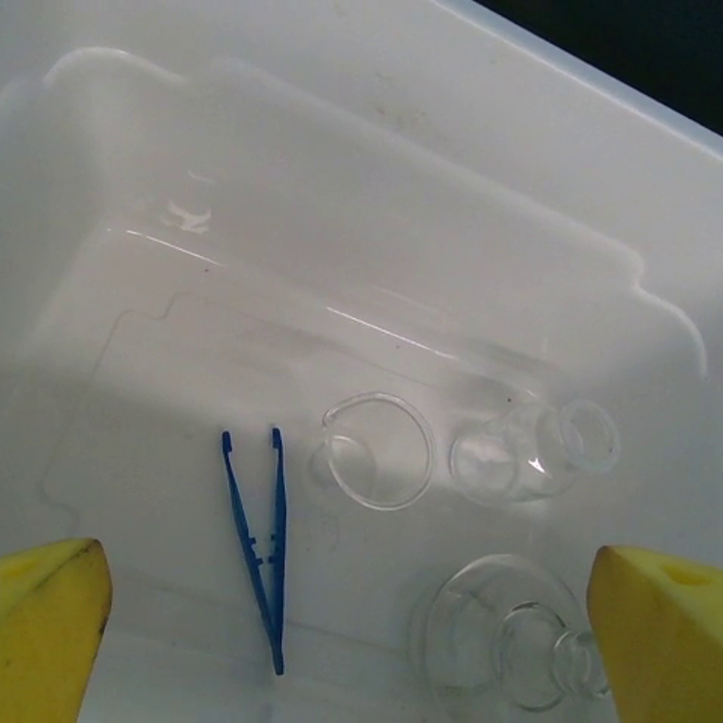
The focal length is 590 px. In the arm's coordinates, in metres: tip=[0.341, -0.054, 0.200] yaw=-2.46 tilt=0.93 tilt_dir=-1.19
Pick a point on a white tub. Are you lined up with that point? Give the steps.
White tub: at (354, 181)
Going straight down, the gripper lands at: (192, 596)
Offset right in the picture ≈ 0.038 m
Offset up in the picture ≈ 0.161 m
Picture right, in the arm's axes = (cos(yaw), sin(yaw)) = (cos(-2.46), sin(-2.46)) = (-0.777, -0.630)
Picture up, in the arm's axes = (-sin(yaw), cos(yaw)) = (0.630, -0.777)
Move = offset right × picture right + offset up × picture up = 0.038 × (-0.777, -0.630) + 0.161 × (0.630, -0.777) = (0.072, -0.149) m
Goal = tip + move = (0.341, -0.054) + (0.072, -0.149) = (0.413, -0.203) m
Distance to move = √(0.072² + (-0.149)²) = 0.165 m
Lined up (within 0.02 m)? 0.165 ≥ 0.02, so no
